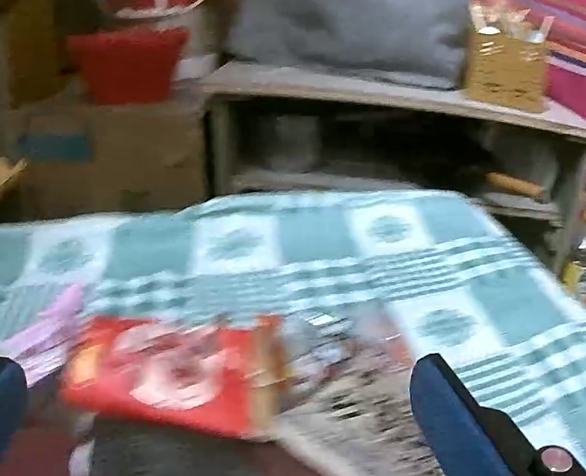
Pixel x=383, y=386 and the checked tablecloth located at x=482, y=279: distance? Write numbers in words. Answer: Twenty-one centimetres.
Which has the lower depth value, pixel x=516, y=192 or the checked tablecloth located at x=482, y=279? Answer: The checked tablecloth located at x=482, y=279.
What's the spatial distance between pixel x=144, y=208 and pixel x=516, y=192? Write numbers in words. Answer: Sixty-five centimetres.
How far off is pixel x=383, y=386 from whoever took this picture? Write numbers in words. Answer: Twenty-five centimetres.
